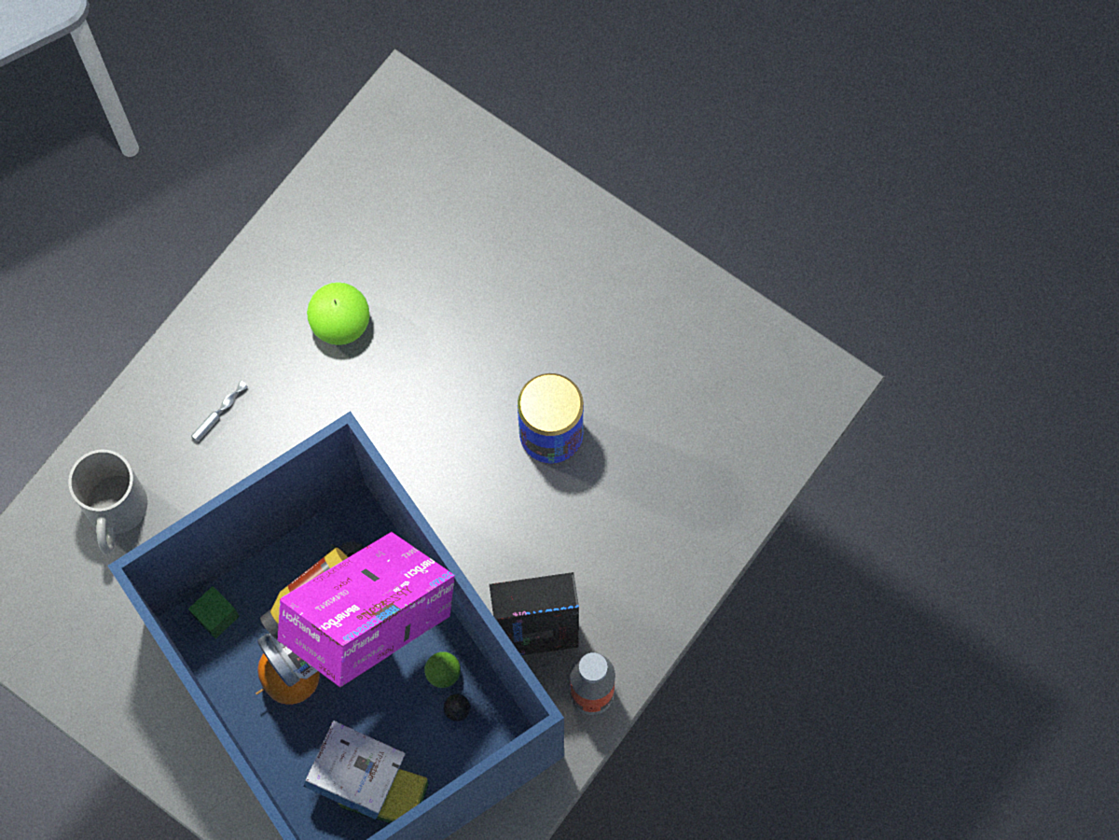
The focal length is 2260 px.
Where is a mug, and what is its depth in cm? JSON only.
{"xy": [107, 495], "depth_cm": 259.1}
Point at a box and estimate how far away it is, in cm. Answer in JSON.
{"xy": [354, 770], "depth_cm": 242.7}
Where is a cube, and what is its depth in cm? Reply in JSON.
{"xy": [214, 612], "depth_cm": 251.0}
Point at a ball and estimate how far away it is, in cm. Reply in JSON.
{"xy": [442, 669], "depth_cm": 248.5}
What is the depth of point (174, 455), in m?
2.61
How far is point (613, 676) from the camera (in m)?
2.42
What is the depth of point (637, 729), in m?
3.34
